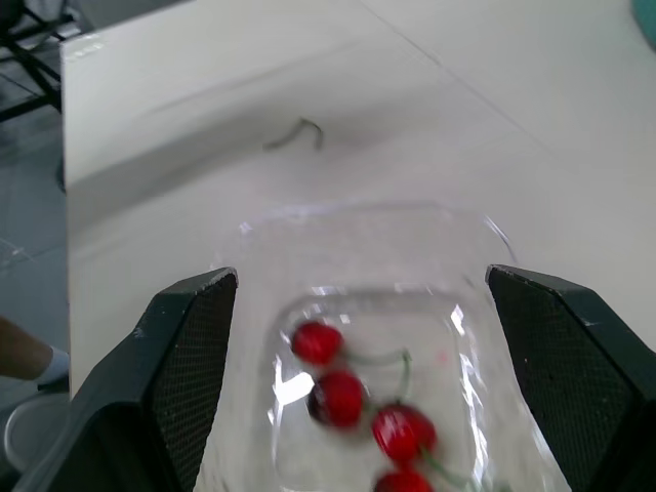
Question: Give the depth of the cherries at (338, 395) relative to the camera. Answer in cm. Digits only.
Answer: 20.1

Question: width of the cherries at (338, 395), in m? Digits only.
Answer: 0.024

